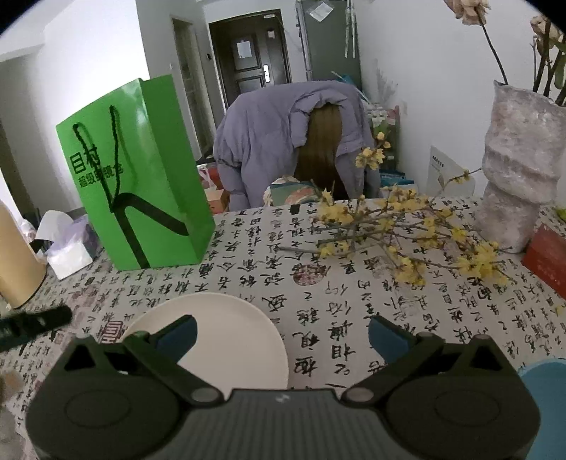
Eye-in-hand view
**Question:** The lilac padded jacket seen at x=269, y=142 is how far from the surface at x=116, y=288?
**Answer:** ~0.746 m

**Question:** What's the range from the camera to the lilac padded jacket seen at x=269, y=142?
**Answer:** ~0.905 m

**Question:** Need depth of the surface at x=394, y=363 from the camera.
**Answer:** ~0.068 m

